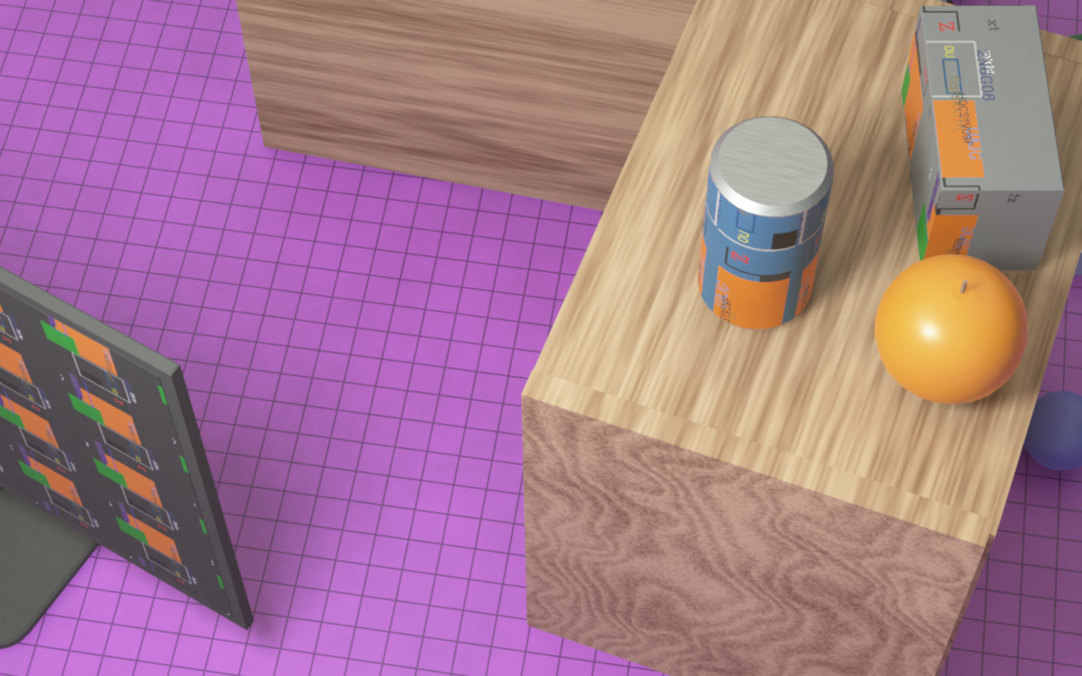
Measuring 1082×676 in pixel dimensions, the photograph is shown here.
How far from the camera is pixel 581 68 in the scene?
151.7 cm

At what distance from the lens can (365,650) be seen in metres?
1.475

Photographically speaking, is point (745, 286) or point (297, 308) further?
point (297, 308)

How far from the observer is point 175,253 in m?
1.645

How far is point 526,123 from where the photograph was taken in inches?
62.52

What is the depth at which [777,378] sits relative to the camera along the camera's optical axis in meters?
1.217

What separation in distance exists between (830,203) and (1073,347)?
1.308 ft

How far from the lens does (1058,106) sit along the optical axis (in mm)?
1316

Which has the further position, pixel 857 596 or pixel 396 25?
pixel 396 25

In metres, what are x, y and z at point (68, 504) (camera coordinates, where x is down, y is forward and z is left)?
(0.108, 1.396, 0.306)

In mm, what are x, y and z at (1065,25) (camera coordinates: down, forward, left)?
(-254, 1757, -427)

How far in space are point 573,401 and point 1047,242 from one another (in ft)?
0.980

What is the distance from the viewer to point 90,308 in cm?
161.9

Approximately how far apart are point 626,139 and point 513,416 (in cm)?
21.8

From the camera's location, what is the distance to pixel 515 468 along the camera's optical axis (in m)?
1.547

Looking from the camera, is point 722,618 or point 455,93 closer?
point 722,618

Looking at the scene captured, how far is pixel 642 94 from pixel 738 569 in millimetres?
392

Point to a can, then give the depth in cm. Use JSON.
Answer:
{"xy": [763, 221], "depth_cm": 113.7}
